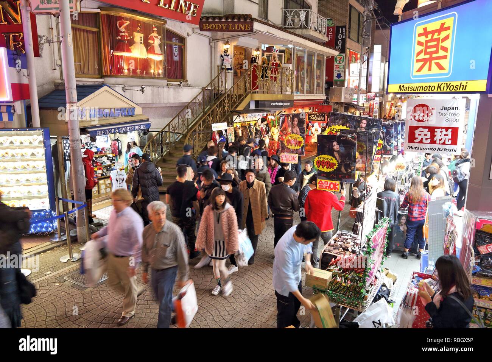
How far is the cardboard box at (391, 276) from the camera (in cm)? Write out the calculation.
Edge pixels: (383, 268), (396, 282)
Actual size ≈ 34.8 cm
Size in pixels = √((396 − 383)² + (282 − 268)²) = 19 px
Focal length ≈ 360 px
Depth = focal length × actual size / size in pixels = 360 × 34.8 / 19 = 659.4 cm
